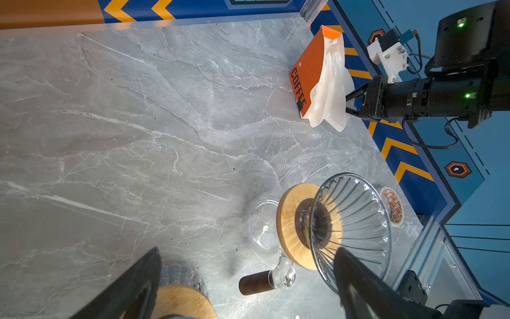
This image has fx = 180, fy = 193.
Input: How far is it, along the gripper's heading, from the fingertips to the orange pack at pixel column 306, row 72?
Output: ~383 mm
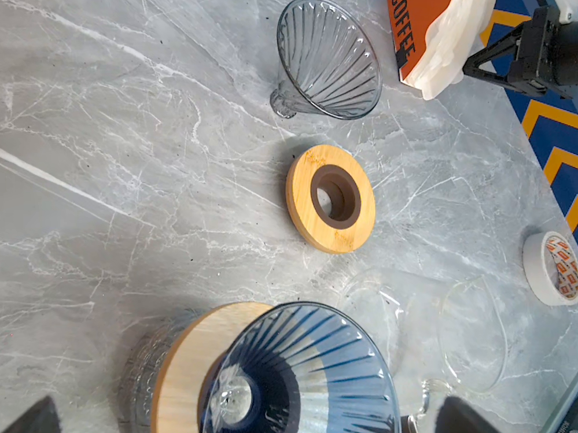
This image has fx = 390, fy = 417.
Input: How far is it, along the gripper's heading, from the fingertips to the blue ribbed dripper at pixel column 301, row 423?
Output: ~73 mm
